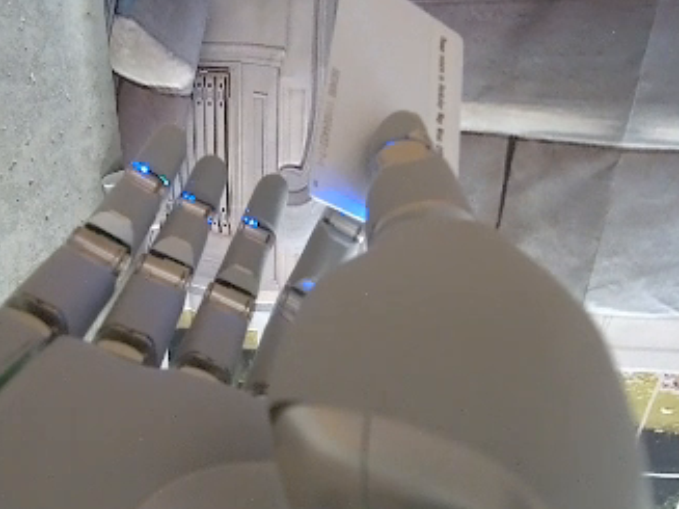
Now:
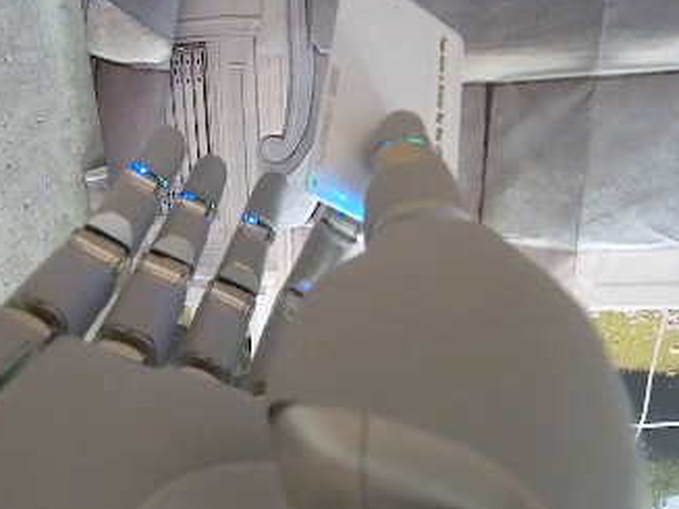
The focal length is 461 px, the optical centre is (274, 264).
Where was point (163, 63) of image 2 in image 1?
[185, 88]
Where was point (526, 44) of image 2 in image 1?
[554, 104]
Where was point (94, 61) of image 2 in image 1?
[116, 78]
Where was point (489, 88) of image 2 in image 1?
[511, 141]
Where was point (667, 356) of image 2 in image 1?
[658, 415]
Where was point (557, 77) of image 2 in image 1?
[582, 142]
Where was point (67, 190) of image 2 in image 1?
[86, 197]
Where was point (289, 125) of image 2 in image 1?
[308, 157]
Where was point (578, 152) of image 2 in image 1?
[594, 219]
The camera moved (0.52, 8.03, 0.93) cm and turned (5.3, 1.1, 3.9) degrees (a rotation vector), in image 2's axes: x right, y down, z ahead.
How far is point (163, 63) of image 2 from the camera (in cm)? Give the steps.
In image 1: (185, 88)
Lens distortion: small, but non-square pixels can throw off triangulation
Estimated depth: about 50.5 cm
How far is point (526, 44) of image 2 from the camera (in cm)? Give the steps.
In image 1: (554, 104)
Lens distortion: small, but non-square pixels can throw off triangulation
Estimated depth: about 44.8 cm
